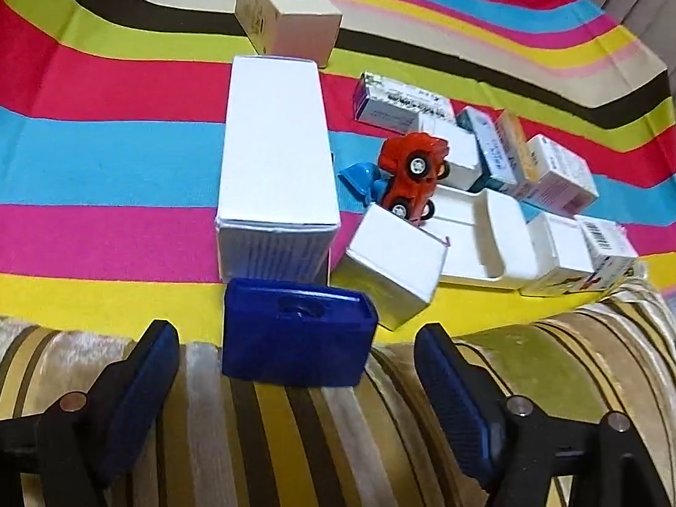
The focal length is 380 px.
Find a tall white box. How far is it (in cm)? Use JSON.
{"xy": [276, 148], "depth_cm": 11.9}
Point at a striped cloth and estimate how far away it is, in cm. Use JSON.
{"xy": [53, 119], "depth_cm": 19.6}
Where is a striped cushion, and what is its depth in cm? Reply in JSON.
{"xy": [238, 445], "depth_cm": 9.5}
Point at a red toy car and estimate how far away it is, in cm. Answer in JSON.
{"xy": [412, 176], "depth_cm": 18.3}
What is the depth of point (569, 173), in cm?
23.7
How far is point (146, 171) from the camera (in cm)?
19.7
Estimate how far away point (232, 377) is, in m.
0.118
